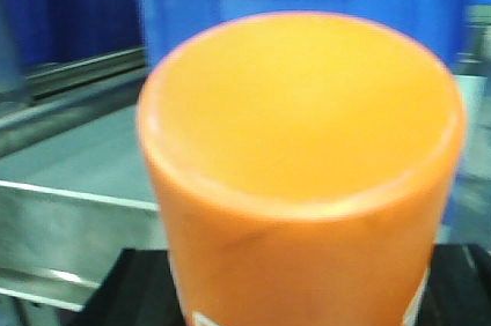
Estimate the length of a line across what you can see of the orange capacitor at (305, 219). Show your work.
Real span: about 4.0 cm
Edge pixels: (163, 219), (439, 219)
Span in pixels = 439 - 163 = 276 px
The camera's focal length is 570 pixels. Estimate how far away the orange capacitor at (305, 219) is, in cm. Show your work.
Distance = focal length * real span / span in pixels = 570 * 4.0 / 276 = 8.3 cm
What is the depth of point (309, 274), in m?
0.076
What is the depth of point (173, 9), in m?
0.623
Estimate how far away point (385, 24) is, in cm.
55.2
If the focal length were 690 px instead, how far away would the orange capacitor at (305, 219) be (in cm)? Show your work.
Distance = focal length * real span / span in pixels = 690 * 4.0 / 276 = 10.0 cm
